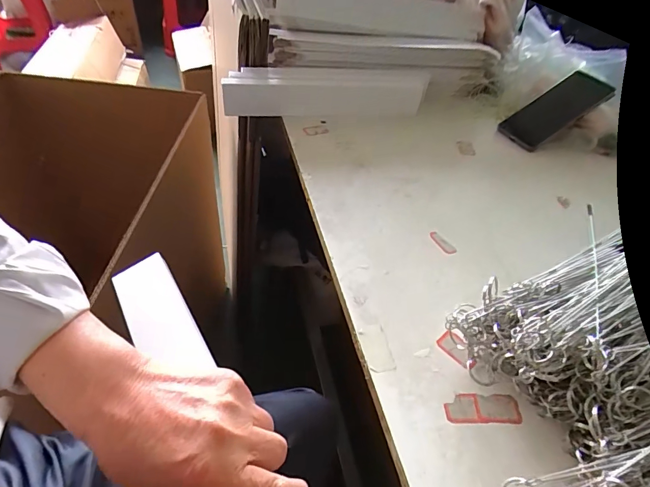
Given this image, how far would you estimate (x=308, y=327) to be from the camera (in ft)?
3.549

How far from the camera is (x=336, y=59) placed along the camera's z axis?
61.4 cm

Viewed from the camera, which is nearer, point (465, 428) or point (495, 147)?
point (465, 428)

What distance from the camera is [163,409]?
246mm

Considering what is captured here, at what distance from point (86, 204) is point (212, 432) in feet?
3.100

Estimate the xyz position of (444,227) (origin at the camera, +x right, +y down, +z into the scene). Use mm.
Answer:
(143, -18, 474)

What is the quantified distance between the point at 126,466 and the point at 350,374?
86.0 centimetres

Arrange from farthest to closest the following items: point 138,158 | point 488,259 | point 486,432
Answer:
point 138,158, point 488,259, point 486,432

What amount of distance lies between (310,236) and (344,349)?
32.4 centimetres

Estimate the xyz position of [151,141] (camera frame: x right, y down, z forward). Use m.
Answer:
(-0.378, -0.223, 0.869)

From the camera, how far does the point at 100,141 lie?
0.896 metres

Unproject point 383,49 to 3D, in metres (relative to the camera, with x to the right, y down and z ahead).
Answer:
(0.090, -0.300, 0.615)

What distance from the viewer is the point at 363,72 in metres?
0.624

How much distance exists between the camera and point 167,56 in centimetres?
238.8

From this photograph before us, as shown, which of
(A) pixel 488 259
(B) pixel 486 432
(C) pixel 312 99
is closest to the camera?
(B) pixel 486 432

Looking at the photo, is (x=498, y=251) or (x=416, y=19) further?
(x=416, y=19)

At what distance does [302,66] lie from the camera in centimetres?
61.5

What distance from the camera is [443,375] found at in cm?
33.7

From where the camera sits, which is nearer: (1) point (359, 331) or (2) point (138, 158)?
(1) point (359, 331)

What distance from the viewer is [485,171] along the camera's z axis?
55.3 centimetres

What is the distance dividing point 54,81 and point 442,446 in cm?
98.3

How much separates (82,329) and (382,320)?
0.792ft

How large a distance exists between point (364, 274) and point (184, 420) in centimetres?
22.2
